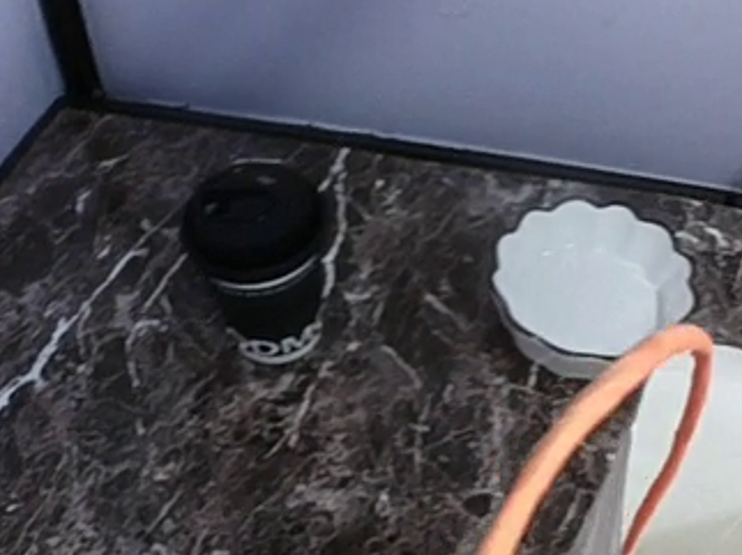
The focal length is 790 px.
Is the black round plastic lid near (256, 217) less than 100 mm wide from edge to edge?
yep
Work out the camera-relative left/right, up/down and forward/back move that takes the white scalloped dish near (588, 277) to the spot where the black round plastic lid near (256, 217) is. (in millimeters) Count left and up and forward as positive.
[204, 44, -93]
